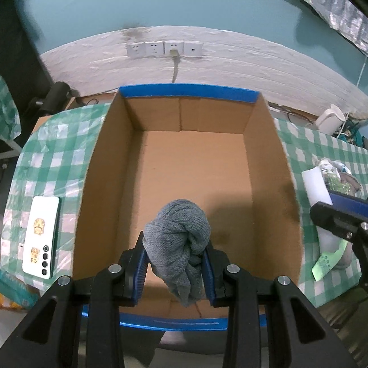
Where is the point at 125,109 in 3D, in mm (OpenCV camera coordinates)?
(-99, -130, 269)

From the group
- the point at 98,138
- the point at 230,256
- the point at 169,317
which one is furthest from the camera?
the point at 230,256

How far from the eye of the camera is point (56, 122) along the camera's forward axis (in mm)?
311

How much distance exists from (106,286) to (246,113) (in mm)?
303

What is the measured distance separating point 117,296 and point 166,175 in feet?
0.785

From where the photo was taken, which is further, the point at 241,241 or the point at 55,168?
the point at 55,168

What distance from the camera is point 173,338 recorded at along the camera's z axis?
19.0 centimetres

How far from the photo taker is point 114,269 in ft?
0.238

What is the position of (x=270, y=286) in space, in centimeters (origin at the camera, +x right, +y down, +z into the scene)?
(4.3, 4.9, 6.6)

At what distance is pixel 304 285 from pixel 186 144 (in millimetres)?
340

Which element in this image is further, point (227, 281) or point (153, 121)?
point (153, 121)

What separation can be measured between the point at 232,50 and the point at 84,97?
854 millimetres

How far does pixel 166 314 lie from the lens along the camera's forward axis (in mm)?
146

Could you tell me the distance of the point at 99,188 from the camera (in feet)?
0.644

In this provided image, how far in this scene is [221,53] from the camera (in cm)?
61.5

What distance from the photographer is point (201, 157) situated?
305 mm

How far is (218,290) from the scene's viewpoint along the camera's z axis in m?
0.067
